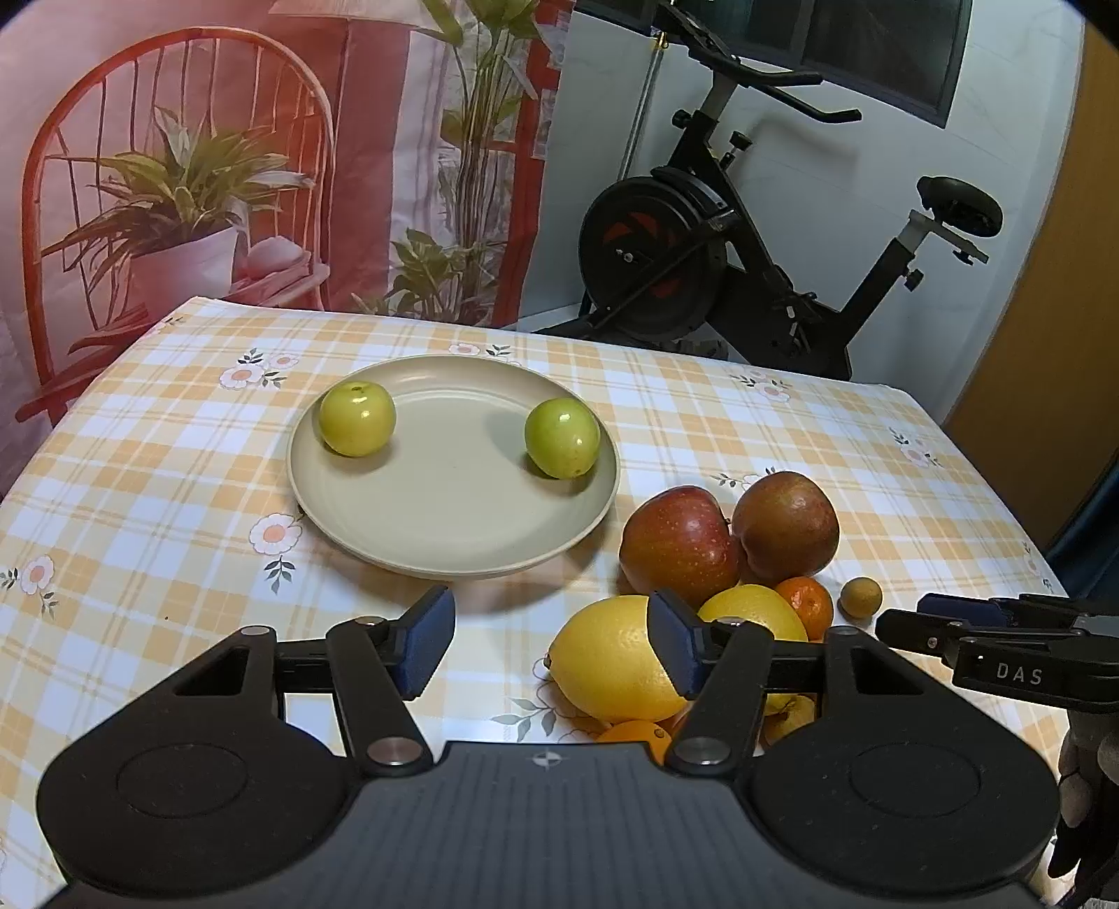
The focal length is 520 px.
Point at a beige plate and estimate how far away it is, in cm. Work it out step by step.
Pixel: (452, 500)
Edges: (288, 467), (617, 467)
Size in the image = 617 - 288 = 329 px
Actual size ≈ 19.3 cm
Distance = focal length · actual size / size in the image = 520 · 19.3 / 329 = 30.5 cm
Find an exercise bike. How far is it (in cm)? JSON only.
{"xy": [654, 238], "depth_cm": 128.9}
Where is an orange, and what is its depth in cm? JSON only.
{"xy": [806, 594], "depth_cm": 24.8}
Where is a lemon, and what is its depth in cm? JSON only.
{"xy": [603, 664], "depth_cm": 19.3}
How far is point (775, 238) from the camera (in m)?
1.32
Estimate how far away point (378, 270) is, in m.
0.74
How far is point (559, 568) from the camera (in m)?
0.28
